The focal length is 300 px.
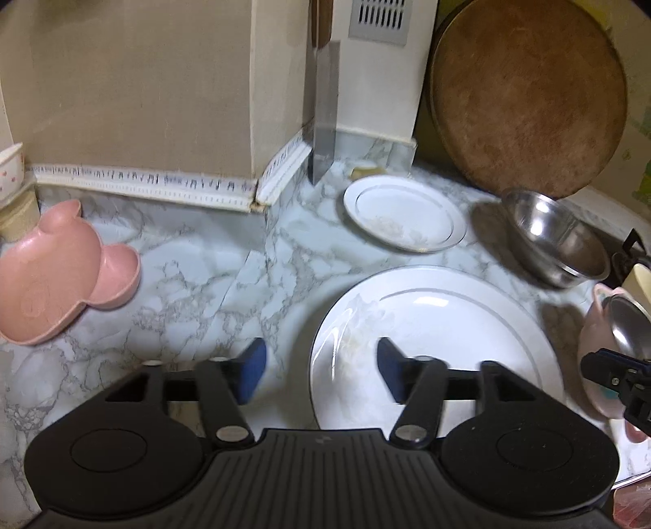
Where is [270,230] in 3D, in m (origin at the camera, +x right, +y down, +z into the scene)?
(-0.050, -0.040, 0.290)

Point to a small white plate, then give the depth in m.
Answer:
(403, 214), 0.362 m

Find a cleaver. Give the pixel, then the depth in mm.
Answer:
(326, 110), 354 mm

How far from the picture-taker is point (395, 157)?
434 millimetres

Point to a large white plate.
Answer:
[448, 326]

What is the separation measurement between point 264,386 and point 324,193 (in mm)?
262

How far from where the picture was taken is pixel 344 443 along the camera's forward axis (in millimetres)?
58

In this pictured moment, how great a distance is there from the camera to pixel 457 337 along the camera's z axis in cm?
21.9

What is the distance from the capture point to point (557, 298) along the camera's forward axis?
0.29m

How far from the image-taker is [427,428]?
0.203ft

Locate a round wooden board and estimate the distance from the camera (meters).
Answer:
[529, 94], 0.303 meters

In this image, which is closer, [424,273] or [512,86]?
[424,273]

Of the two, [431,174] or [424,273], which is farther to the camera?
[431,174]

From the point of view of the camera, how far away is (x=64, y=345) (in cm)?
19.8

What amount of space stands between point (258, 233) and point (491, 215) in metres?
0.34

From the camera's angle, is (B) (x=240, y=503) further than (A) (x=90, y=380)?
No

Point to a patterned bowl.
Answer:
(10, 169)

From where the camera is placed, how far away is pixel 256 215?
26.4 centimetres

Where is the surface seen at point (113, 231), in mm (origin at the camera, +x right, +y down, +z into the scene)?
(-253, -48, 307)

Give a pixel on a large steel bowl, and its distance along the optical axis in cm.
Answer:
(558, 236), 35.1 cm

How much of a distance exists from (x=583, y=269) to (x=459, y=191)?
0.755 ft

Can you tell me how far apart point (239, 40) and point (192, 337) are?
0.759ft

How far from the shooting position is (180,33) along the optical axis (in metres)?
0.16
